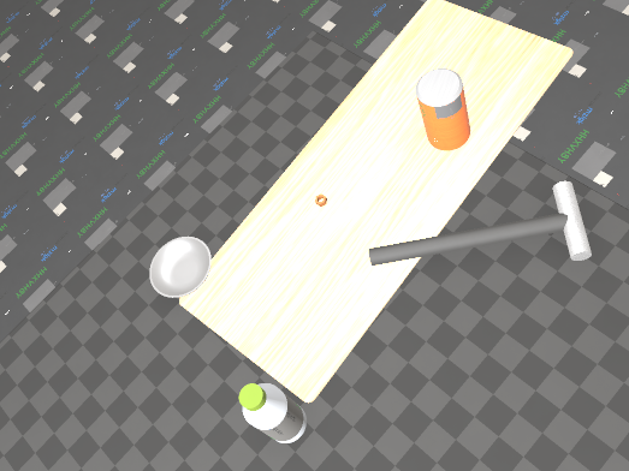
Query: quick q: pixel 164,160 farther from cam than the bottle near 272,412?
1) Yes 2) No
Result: 1
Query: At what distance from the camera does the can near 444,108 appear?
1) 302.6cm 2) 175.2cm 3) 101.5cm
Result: 3
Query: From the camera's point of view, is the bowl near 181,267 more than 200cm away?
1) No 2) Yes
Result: 1
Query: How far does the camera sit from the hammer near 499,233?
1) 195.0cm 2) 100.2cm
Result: 2
